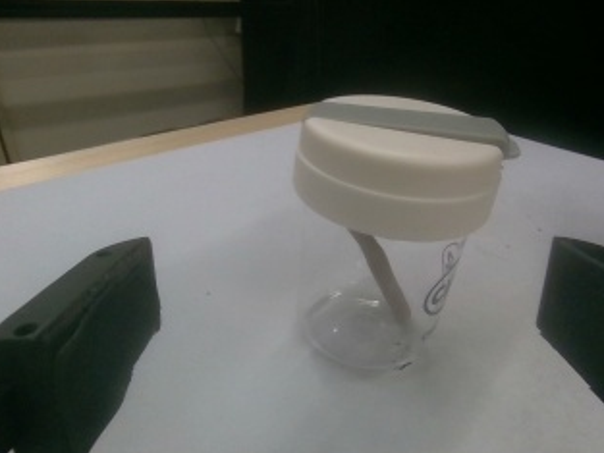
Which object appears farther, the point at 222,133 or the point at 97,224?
the point at 222,133

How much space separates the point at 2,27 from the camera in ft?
3.742

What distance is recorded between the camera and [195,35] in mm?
1506

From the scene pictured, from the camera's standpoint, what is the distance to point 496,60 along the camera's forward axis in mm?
785

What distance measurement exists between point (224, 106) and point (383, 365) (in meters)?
1.666

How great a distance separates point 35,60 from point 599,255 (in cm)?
149.7

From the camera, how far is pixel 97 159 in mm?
438

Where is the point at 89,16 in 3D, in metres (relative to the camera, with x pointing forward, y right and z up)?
(1.188, -0.603, 0.598)

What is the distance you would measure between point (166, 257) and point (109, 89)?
4.374 ft

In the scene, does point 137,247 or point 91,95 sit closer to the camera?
point 137,247

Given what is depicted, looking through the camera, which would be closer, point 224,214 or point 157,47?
point 224,214

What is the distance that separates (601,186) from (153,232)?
43.5 cm

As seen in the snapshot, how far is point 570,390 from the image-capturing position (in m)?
0.205

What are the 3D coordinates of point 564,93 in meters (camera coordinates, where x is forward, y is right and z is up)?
(0.699, 0.443, 0.225)

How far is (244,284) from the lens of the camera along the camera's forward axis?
0.253 m

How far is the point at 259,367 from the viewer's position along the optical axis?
202 mm

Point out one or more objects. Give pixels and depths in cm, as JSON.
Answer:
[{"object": "pale straw", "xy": [383, 278], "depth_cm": 16.5}]

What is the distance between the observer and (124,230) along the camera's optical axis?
29.1cm
